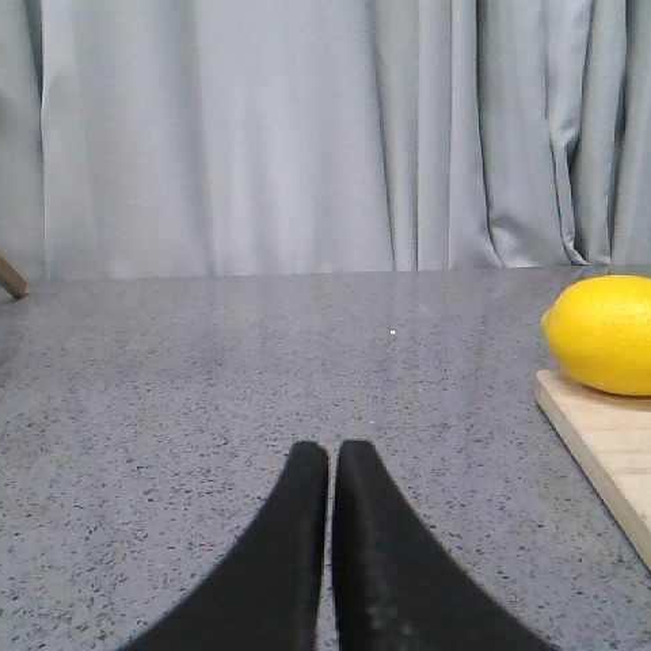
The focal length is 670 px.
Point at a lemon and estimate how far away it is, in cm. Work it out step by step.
Pixel: (628, 335)
Edges: (636, 277), (636, 395)
Size in the image = 395 - 277 = 118 px
Actual size ≈ 6.2 cm
Depth = focal length * actual size / size in the image = 670 * 6.2 / 118 = 35.2 cm
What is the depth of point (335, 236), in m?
0.716
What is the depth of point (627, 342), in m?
0.334
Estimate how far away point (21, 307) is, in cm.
63.1
